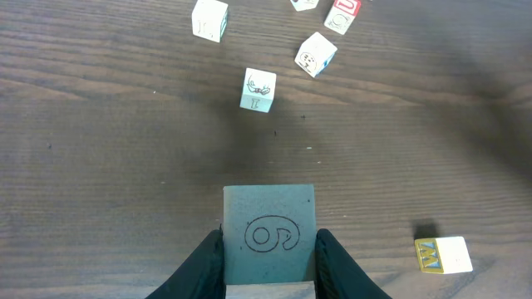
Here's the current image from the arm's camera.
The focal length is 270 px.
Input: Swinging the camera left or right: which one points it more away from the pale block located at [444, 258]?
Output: Left.
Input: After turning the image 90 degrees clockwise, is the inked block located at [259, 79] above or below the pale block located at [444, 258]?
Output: Above.
